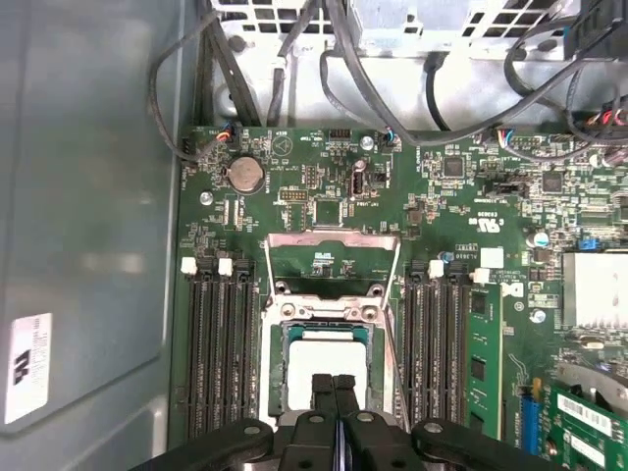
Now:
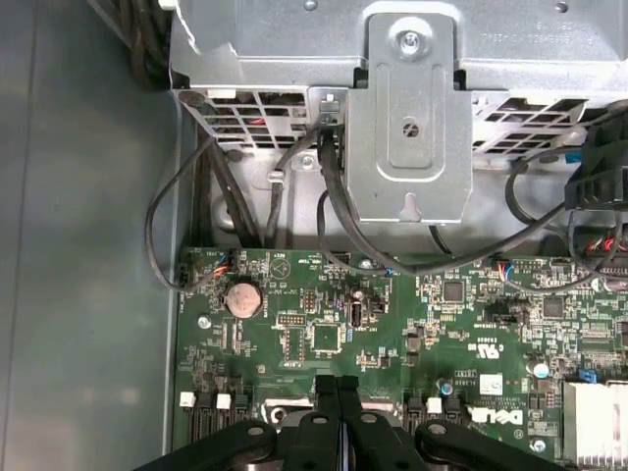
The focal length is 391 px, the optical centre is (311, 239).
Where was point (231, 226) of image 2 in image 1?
[233, 112]
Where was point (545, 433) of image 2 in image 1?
[545, 305]
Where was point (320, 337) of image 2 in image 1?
[322, 212]
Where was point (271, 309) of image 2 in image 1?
[273, 185]
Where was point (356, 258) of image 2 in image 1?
[357, 135]
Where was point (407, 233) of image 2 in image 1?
[408, 116]
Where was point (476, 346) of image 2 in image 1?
[476, 221]
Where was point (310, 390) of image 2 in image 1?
[312, 264]
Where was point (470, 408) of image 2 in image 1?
[472, 274]
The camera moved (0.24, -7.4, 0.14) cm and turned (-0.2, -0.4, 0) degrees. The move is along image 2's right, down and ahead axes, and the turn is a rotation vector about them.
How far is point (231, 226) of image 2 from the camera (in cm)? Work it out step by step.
Same point in image 1: (233, 112)
Lens distortion: small
With the camera's turn undone = (233, 112) rotated by (0.2, 0.4, 0) degrees = (236, 111)
Parallax in y = 111 - 226 = -115 px
Pixels from centre = 111 - 239 = -128 px
Depth = (focal length * move down - pixels from centre * move ahead) / parallax = (391 * (-7.4) - (-128) * 0.14) / (-115) = (-2893.4 - (-17.92)) / (-115) = -2875.48 / (-115) = 25.0 cm
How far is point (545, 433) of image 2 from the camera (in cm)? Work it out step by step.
Same point in image 1: (545, 305)
Lens distortion: small
With the camera's turn undone = (545, 305) rotated by (0.2, 0.4, 0) degrees = (549, 304)
Parallax in y = 304 - 433 = -129 px
Pixels from centre = 304 - 239 = 65 px
Depth = (focal length * move down - pixels from centre * move ahead) / parallax = (391 * (-7.4) - 65 * 0.14) / (-129) = (-2893.4 - 9.1) / (-129) = -2902.5 / (-129) = 22.5 cm
